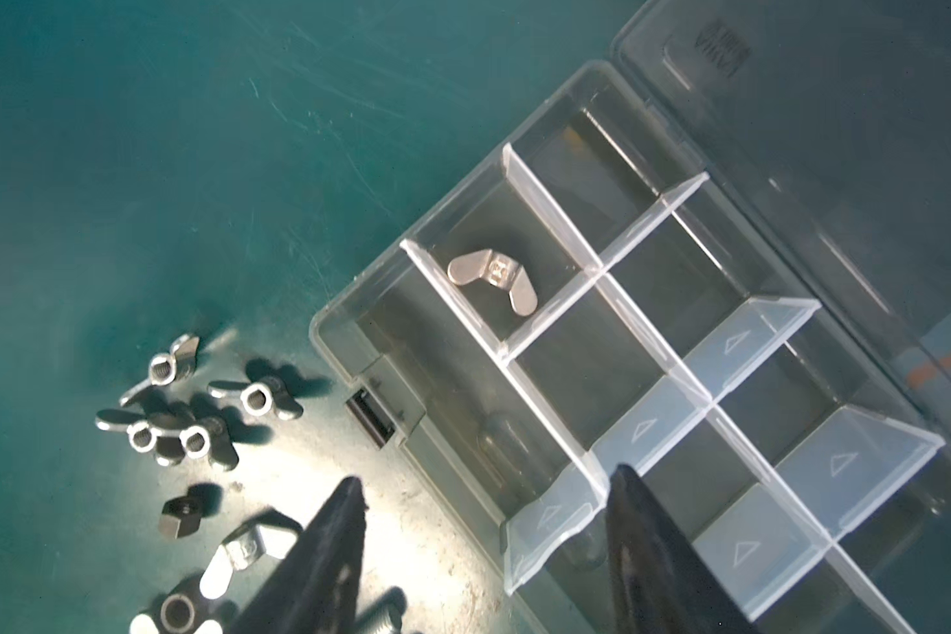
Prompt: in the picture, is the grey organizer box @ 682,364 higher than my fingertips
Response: yes

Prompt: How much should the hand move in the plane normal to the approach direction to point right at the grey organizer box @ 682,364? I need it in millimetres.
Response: 98 mm right and 40 mm down

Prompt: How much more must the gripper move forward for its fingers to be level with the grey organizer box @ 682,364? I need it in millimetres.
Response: approximately 98 mm

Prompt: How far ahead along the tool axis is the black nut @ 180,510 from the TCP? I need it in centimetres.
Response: approximately 10.8 cm

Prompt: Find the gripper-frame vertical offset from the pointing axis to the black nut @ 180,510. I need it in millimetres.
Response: 151 mm down

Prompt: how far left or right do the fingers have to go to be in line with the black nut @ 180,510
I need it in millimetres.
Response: 172 mm left

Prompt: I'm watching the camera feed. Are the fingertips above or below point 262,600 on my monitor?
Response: above

